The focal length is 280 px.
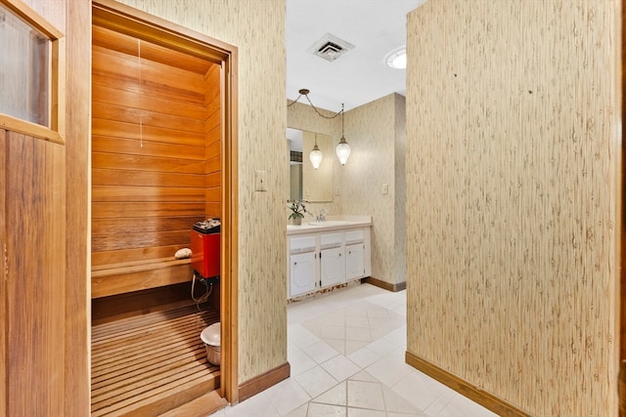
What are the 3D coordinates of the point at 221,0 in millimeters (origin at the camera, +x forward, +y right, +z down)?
(1514, -503, -1145)

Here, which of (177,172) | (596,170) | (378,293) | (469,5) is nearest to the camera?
(596,170)

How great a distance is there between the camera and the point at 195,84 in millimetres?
2742

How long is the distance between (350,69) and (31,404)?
2983mm

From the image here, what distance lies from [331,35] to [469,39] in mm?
1019

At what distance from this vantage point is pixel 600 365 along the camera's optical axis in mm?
1191

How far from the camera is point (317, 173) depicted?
12.4 feet

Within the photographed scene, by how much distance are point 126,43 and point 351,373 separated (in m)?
3.06

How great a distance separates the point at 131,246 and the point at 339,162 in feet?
9.06

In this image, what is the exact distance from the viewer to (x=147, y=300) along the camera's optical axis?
2.62 m

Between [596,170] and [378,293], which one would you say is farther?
[378,293]

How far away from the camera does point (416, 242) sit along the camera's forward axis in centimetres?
192

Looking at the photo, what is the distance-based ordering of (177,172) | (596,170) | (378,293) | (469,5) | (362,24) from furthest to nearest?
(378,293) → (177,172) → (362,24) → (469,5) → (596,170)

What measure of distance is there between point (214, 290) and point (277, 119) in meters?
1.81

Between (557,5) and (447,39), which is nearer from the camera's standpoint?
(557,5)

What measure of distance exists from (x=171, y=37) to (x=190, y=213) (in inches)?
67.5

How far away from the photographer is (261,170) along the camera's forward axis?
1665mm

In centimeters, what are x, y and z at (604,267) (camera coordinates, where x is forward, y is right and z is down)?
(118, 125, 25)

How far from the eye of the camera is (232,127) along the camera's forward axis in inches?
60.6

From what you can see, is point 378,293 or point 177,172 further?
point 378,293

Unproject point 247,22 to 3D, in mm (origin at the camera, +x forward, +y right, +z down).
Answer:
(1607, -380, -1085)

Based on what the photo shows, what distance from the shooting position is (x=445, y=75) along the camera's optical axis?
1.73 metres

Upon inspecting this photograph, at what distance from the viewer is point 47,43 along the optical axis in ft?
2.94
